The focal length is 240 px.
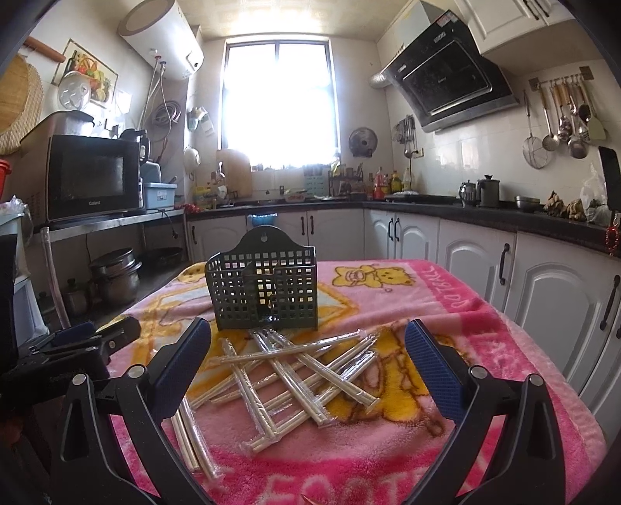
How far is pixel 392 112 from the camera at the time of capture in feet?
6.50

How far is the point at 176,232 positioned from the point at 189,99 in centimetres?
120.7

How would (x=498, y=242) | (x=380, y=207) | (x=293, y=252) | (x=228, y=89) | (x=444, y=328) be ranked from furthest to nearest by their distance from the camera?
(x=228, y=89) → (x=380, y=207) → (x=498, y=242) → (x=293, y=252) → (x=444, y=328)

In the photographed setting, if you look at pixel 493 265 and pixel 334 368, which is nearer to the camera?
pixel 334 368

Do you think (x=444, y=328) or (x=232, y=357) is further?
(x=444, y=328)

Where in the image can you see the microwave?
(89, 179)

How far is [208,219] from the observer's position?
1.51 m

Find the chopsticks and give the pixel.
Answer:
(294, 373)

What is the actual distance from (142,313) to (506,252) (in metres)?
0.97

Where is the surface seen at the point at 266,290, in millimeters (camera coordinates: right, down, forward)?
(-66, 56, 375)

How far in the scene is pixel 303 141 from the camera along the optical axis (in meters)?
2.10

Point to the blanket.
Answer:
(511, 353)

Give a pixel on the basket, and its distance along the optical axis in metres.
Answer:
(263, 288), 0.378 metres

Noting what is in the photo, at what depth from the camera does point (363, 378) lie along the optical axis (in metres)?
0.25

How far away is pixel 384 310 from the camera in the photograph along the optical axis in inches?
16.07

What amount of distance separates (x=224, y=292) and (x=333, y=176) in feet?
6.17

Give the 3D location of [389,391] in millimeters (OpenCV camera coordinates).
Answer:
(92, 152, 225)

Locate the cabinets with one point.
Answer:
(543, 295)

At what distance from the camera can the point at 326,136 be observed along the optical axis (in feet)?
6.96

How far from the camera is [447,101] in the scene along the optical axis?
109.0 centimetres

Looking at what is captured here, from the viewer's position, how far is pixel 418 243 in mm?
1045

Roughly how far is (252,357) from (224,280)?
0.14 m
